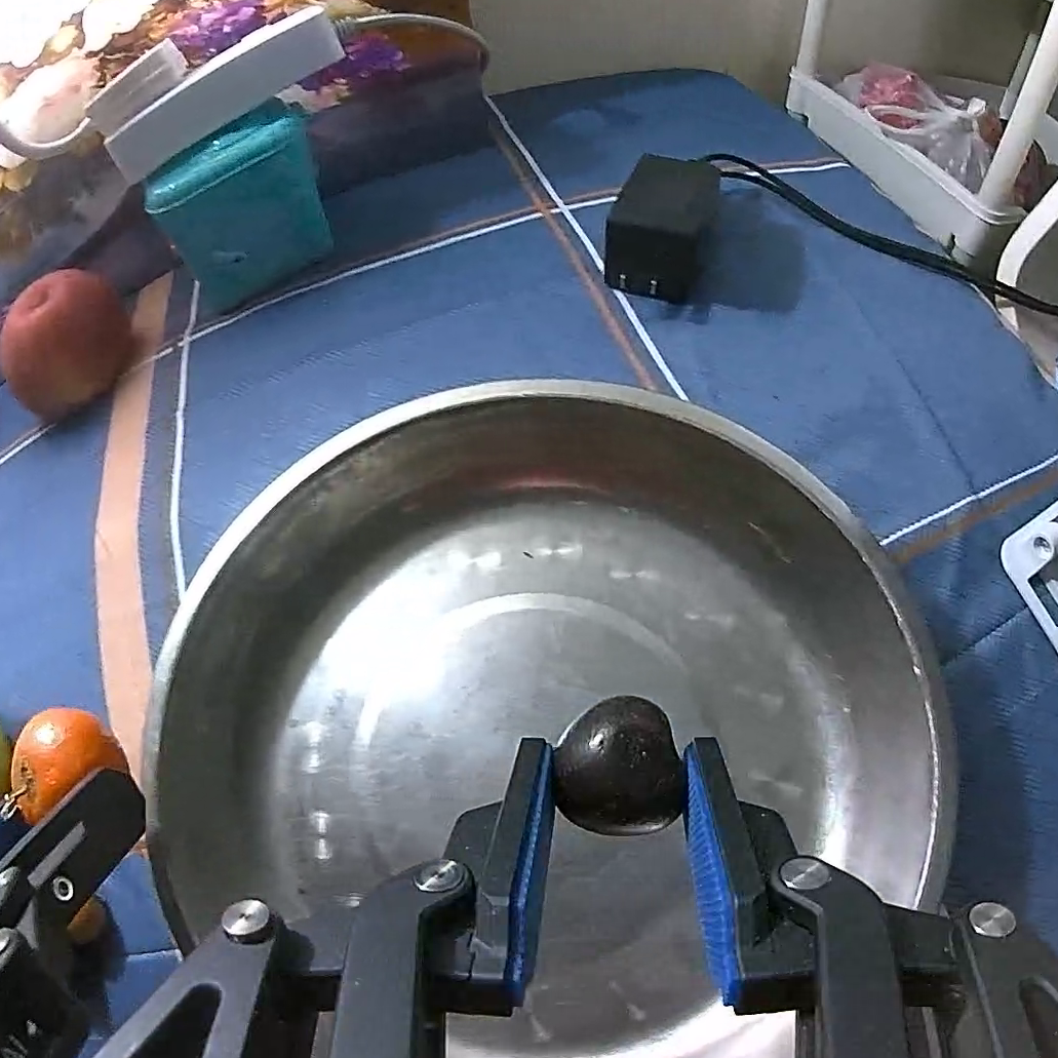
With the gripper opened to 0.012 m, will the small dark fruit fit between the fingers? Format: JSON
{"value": false}

